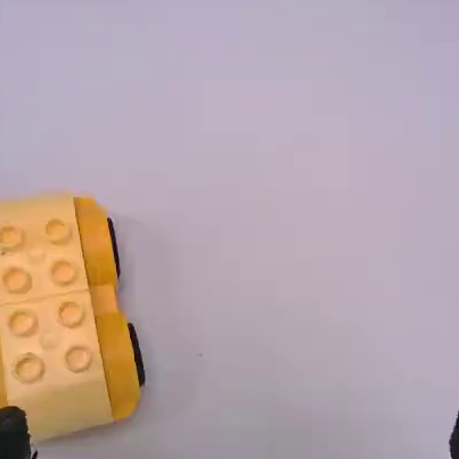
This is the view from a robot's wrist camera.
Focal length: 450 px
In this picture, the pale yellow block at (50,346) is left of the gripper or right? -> left
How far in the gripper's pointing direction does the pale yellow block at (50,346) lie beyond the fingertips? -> 5.6cm
